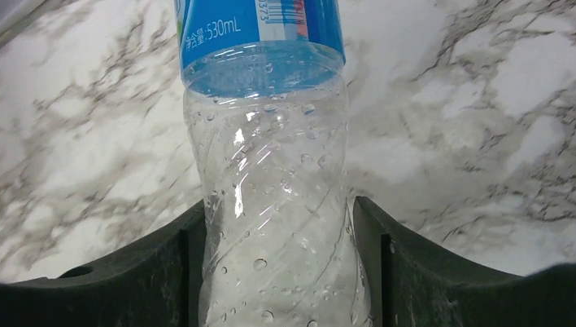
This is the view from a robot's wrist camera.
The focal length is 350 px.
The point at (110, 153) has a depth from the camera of 322 mm.
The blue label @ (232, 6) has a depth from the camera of 100 mm.
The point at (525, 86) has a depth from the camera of 206 mm.
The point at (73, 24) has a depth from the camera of 348 mm.
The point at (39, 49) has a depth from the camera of 364 mm.
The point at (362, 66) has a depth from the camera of 243 mm.
